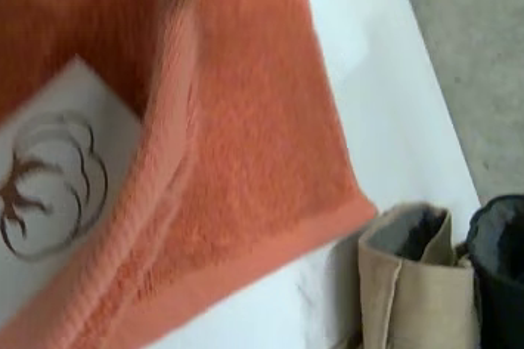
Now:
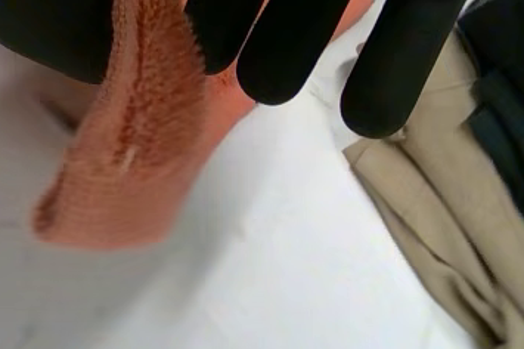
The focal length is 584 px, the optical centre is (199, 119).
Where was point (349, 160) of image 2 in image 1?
out of view
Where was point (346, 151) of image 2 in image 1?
out of view
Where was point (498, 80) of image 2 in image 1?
out of view
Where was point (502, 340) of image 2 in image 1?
out of view
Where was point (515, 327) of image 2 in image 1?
out of view
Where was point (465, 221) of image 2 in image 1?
out of view
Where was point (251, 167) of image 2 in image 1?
out of view
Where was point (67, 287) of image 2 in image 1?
out of view
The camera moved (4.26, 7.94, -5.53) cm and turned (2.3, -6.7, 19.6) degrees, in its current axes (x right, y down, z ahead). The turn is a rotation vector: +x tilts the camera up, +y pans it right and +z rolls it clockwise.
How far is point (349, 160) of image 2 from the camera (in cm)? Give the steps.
Match in image 1: out of view, so can't triangulate
Depth by eye ≈ 30.5 cm
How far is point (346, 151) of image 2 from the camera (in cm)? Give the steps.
Match in image 1: out of view, so can't triangulate
Depth by eye ≈ 30.8 cm
